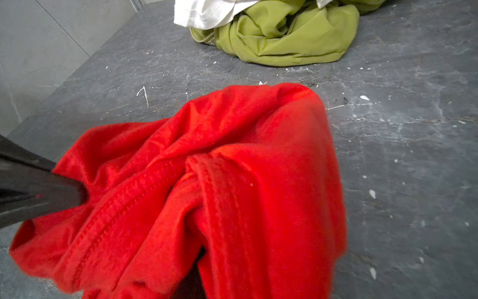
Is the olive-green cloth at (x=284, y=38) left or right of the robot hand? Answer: Right.
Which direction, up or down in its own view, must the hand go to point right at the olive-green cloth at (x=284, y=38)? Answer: Should be up.
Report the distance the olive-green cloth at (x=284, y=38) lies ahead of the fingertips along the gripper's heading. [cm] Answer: Looks like 18.5 cm.
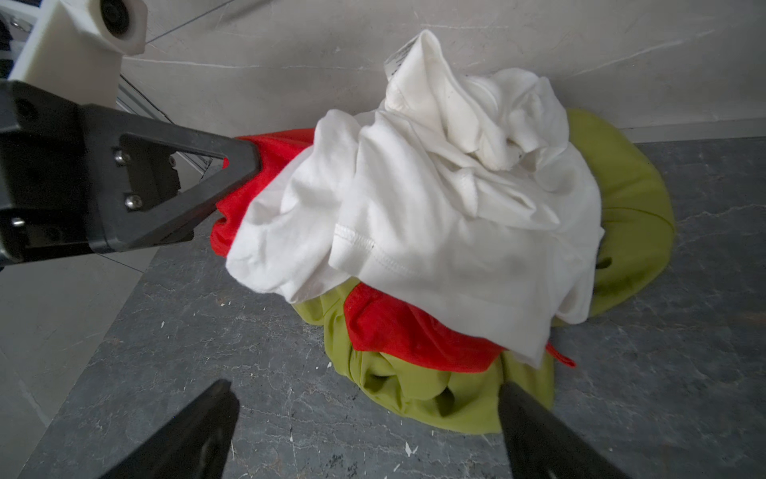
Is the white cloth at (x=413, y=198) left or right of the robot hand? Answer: Right.
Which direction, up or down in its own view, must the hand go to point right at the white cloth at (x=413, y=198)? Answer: Should be up.
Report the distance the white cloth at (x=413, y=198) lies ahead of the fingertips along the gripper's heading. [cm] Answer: Looks like 7.1 cm.
